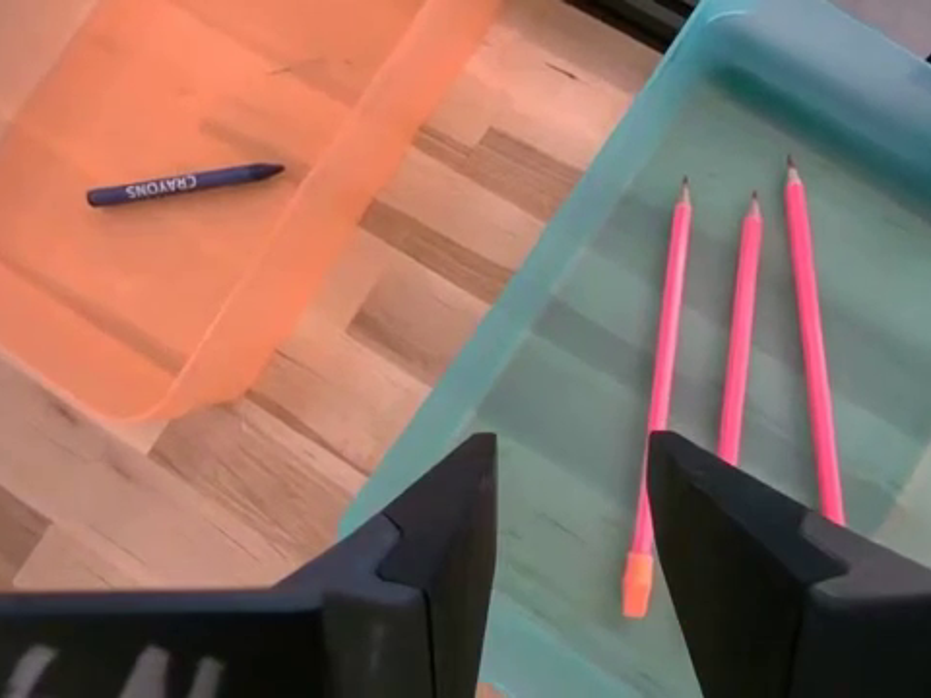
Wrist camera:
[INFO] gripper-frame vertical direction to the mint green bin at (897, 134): up
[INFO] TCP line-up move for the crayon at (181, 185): left: 16 centimetres and up: 3 centimetres
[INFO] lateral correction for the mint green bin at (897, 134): right
